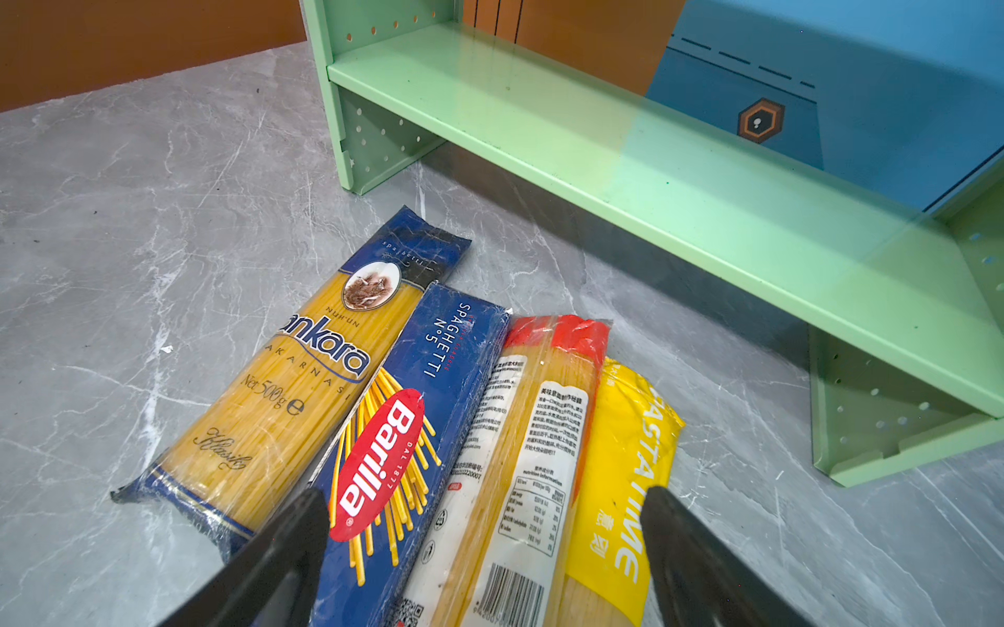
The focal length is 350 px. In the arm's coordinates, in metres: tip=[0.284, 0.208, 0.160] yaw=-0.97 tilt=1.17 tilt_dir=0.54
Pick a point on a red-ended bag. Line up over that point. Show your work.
Red-ended bag: at (537, 434)
Spot straight below the gripper: (456, 557)
Offset right in the image ≈ 0.047 m
Offset up in the image ≈ 0.058 m
Image right, in the arm's axes = (cos(yaw), sin(yaw)) = (cos(-0.97), sin(-0.97)) = (0.565, -0.825)
Image up, in the arm's axes = (-sin(yaw), cos(yaw)) = (0.825, 0.565)
Move = offset right × image right + offset up × image up = 0.047 × (0.565, -0.825) + 0.058 × (0.825, 0.565) = (0.074, -0.006) m
Target = tip + move = (0.284, 0.208) + (0.074, -0.006) = (0.358, 0.202) m
Distance to move = √(0.074² + (-0.006)²) = 0.074 m
Lined up before moving (within 0.02 m)? 0.074 ≥ 0.02, so no
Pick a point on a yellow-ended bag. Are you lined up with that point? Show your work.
Yellow-ended bag: at (630, 461)
Spot straight below the gripper: (456, 557)
Offset right in the image ≈ 0.112 m
Offset up in the image ≈ 0.050 m
Image right, in the arm's axes = (cos(yaw), sin(yaw)) = (cos(-0.97), sin(-0.97)) = (0.565, -0.825)
Image up, in the arm's axes = (-sin(yaw), cos(yaw)) = (0.825, 0.565)
Move = offset right × image right + offset up × image up = 0.112 × (0.565, -0.825) + 0.050 × (0.825, 0.565) = (0.105, -0.064) m
Target = tip + move = (0.284, 0.208) + (0.105, -0.064) = (0.389, 0.144) m
Distance to move = √(0.105² + (-0.064)²) = 0.123 m
Lined up (within 0.02 m)? 0.123 ≥ 0.02, so no
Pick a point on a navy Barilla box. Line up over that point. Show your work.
Navy Barilla box: at (413, 424)
Spot straight below the gripper: (456, 557)
Offset right in the image ≈ -0.028 m
Offset up in the image ≈ 0.063 m
Image right, in the arm's axes = (cos(yaw), sin(yaw)) = (cos(-0.97), sin(-0.97)) = (0.565, -0.825)
Image up, in the arm's axes = (-sin(yaw), cos(yaw)) = (0.825, 0.565)
Move = offset right × image right + offset up × image up = -0.028 × (0.565, -0.825) + 0.063 × (0.825, 0.565) = (0.036, 0.059) m
Target = tip + move = (0.284, 0.208) + (0.036, 0.059) = (0.320, 0.267) m
Distance to move = √(0.036² + 0.059²) = 0.069 m
Lined up before moving (within 0.02 m)? 0.069 ≥ 0.02, so no
